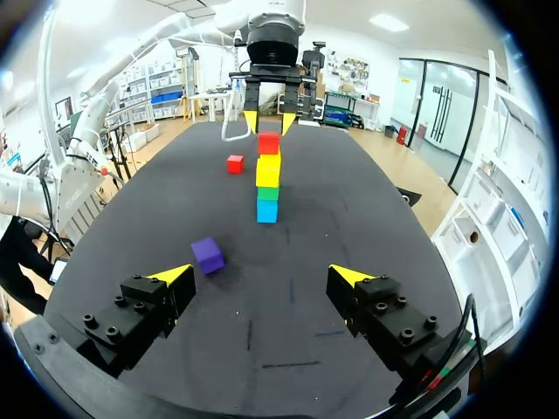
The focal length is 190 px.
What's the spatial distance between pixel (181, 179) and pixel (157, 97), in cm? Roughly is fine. 459 centimetres
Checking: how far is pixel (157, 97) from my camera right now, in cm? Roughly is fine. 332 centimetres
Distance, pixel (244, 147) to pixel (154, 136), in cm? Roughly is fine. 316 centimetres
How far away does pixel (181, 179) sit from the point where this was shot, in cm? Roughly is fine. 37 centimetres
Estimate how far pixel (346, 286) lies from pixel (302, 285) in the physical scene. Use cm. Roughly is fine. 13 centimetres
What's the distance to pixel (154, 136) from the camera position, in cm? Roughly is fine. 273 centimetres
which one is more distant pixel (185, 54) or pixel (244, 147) Pixel (185, 54)
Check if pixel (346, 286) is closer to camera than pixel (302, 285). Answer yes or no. Yes
